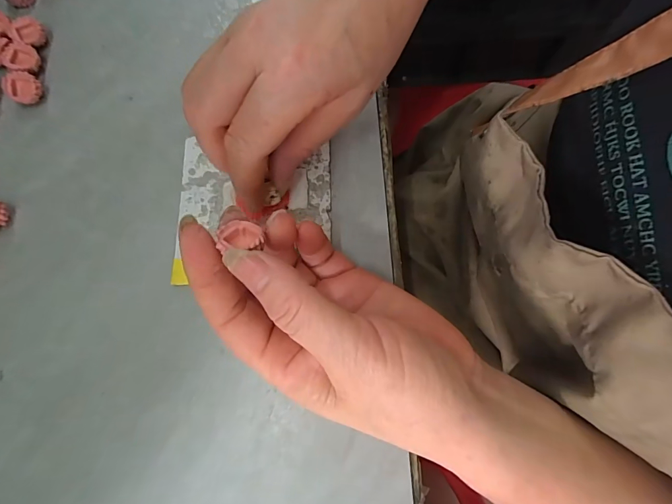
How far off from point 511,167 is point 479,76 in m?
0.46

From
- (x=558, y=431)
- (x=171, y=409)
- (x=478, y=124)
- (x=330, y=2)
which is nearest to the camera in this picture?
(x=330, y=2)

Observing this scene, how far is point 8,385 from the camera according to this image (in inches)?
7.86

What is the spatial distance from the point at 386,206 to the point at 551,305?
111 mm

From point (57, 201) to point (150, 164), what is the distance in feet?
0.19

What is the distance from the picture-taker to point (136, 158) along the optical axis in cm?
23.2

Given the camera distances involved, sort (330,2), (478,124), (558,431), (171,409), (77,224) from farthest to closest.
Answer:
(478,124)
(77,224)
(171,409)
(558,431)
(330,2)

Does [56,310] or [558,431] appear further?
[56,310]

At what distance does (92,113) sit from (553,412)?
12.64 inches

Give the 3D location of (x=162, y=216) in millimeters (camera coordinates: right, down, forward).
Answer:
(-104, -22, 223)

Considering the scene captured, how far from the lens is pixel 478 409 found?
0.15m

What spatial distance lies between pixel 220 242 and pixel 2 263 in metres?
0.16

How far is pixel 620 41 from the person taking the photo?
0.17 m

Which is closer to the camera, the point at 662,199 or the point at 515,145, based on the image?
the point at 662,199

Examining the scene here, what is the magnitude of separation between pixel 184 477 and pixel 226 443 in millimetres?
25

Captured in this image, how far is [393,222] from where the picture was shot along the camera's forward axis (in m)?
0.23

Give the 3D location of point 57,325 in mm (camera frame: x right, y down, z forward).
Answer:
(-154, 41, 207)

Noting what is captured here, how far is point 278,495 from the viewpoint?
0.19 metres

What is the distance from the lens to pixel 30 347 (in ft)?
0.67

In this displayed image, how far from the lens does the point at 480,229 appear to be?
25.6cm

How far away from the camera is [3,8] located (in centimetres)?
25.8

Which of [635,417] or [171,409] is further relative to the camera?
[171,409]

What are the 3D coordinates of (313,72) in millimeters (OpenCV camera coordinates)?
(-9, -73, 151)
